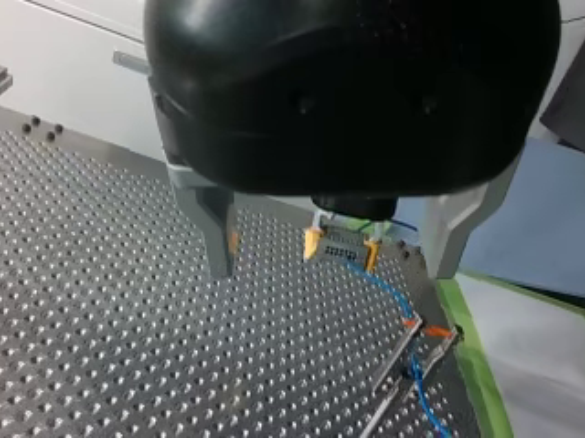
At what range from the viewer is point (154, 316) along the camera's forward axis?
489mm

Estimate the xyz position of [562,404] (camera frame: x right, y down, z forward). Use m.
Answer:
(0.305, 0.210, 0.626)

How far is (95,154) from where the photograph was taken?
711mm

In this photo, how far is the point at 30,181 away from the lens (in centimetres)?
60.0

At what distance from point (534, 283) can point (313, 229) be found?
1.774ft

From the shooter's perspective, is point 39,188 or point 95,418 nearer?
point 95,418

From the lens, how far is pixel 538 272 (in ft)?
2.929

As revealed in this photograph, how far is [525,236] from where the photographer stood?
3.138ft

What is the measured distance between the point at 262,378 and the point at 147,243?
20.1 centimetres

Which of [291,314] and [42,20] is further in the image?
[42,20]

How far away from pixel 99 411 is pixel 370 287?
14.76 inches

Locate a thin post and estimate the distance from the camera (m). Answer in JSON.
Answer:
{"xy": [397, 360], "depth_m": 0.337}

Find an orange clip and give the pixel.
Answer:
[437, 331]

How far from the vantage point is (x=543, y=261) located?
3.007 feet

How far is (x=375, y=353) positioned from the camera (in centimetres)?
56.4

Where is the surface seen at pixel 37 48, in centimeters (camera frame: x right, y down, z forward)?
(-52.3, -35.0, 115.4)

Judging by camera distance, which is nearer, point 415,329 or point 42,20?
point 415,329

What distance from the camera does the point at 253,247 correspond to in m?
0.656

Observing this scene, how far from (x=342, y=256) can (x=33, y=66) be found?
0.970 metres
